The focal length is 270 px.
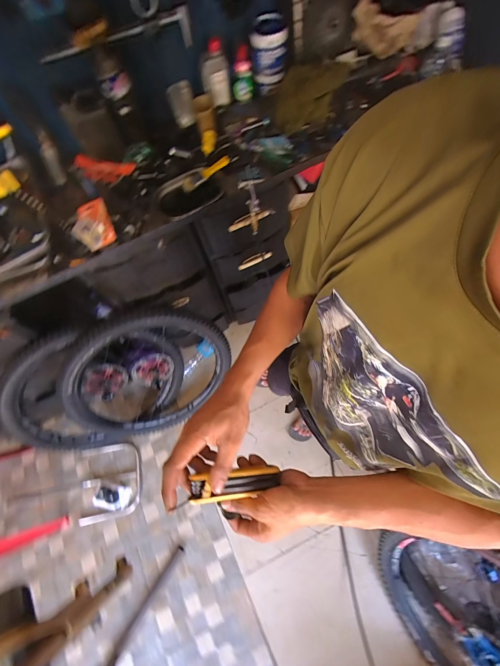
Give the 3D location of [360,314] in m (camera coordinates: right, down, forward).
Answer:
(0.100, -0.017, 0.244)

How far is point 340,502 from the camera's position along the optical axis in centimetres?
34.0

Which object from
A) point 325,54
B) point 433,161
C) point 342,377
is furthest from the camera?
point 325,54

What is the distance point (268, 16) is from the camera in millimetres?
842

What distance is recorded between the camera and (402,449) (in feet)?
0.913

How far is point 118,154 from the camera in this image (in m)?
0.930

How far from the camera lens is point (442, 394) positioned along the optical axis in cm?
20.8

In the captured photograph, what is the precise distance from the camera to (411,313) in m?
0.203

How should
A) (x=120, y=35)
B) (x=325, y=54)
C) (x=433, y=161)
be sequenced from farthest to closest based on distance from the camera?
(x=325, y=54), (x=120, y=35), (x=433, y=161)

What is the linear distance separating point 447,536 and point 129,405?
142.9 cm

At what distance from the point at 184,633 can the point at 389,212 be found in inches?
64.85

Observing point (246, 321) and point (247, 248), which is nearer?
point (247, 248)

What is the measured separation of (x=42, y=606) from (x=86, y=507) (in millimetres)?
379

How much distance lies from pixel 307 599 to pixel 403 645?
380 mm

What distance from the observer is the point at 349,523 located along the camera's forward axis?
33.8cm

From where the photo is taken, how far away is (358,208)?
22.8 centimetres

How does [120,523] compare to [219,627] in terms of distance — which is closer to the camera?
[219,627]

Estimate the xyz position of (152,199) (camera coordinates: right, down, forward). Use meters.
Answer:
(-0.297, -0.407, 0.818)

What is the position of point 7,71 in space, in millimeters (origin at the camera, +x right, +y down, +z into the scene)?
(-617, -666, 682)

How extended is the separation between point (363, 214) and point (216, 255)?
80.9 centimetres

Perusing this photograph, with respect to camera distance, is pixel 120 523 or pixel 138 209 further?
pixel 120 523

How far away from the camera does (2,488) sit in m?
1.373

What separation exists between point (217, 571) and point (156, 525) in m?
0.342
